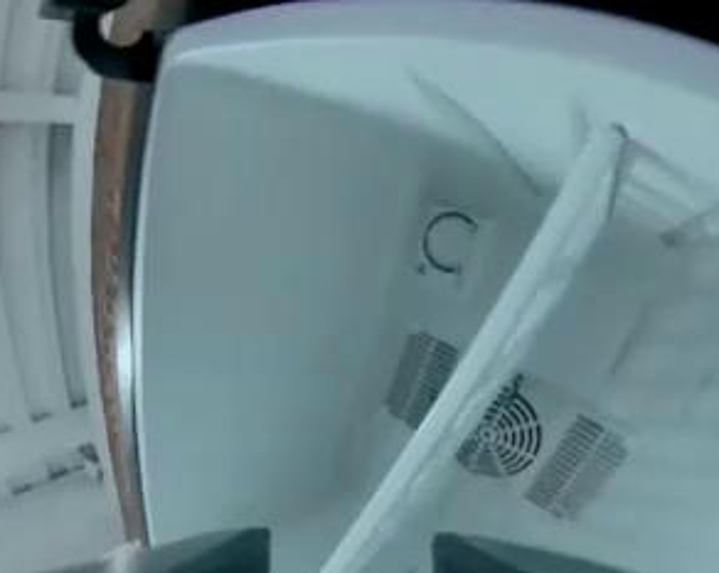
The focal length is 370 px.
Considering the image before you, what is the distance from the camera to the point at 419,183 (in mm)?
279

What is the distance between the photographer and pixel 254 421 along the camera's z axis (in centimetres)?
24.1

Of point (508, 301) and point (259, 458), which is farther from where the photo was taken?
point (259, 458)

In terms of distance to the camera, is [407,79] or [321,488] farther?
[321,488]

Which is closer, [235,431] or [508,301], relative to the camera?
[508,301]

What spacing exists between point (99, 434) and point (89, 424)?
304mm

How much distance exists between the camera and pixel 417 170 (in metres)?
0.27

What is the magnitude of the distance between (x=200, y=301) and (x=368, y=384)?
0.626ft

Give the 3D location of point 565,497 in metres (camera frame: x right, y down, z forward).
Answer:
(0.162, 0.156, 0.235)

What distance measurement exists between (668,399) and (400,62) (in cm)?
25.0

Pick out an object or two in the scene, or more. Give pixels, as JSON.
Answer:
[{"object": "white shelf", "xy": [513, 335]}]

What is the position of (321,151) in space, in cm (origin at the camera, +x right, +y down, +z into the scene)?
(-1.9, -7.2, 19.5)

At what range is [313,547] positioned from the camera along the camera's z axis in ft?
0.93

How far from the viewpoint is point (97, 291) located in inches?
46.25

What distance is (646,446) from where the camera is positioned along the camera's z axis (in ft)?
0.66

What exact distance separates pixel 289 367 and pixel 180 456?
0.09 meters

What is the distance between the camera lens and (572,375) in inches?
9.17

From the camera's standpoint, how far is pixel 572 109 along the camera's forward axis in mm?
79
